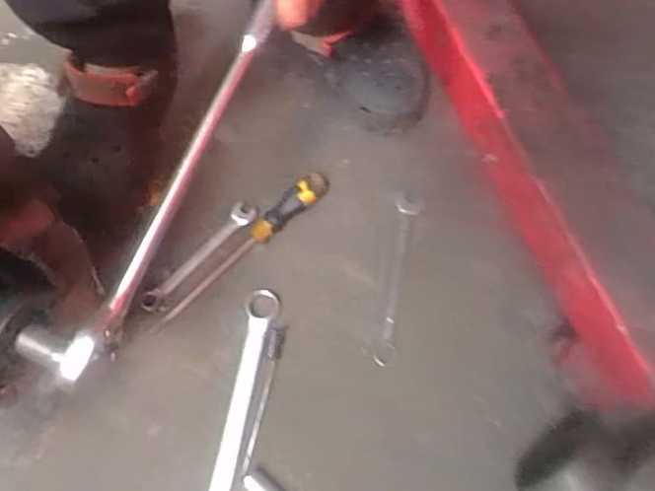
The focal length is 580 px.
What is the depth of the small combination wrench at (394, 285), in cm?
65.4
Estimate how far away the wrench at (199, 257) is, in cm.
65.2
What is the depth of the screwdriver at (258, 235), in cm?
65.0
